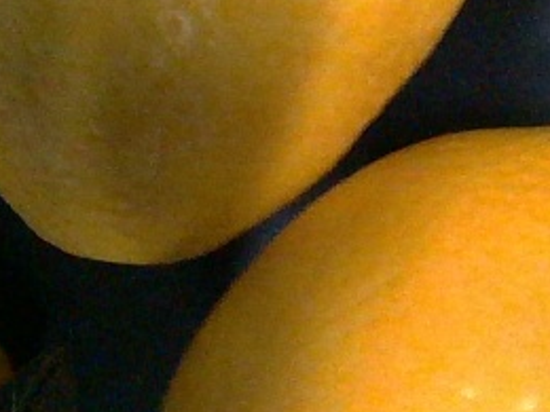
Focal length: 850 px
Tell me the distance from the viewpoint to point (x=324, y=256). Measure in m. 0.084 m, roughly.
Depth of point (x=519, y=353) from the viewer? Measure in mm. Looks like 73 mm.
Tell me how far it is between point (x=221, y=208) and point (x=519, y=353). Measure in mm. I'd say 39 mm.
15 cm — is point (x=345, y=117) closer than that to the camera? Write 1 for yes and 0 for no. 1
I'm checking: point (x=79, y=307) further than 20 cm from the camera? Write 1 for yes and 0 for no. 0
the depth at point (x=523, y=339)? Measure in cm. About 7.4 cm.
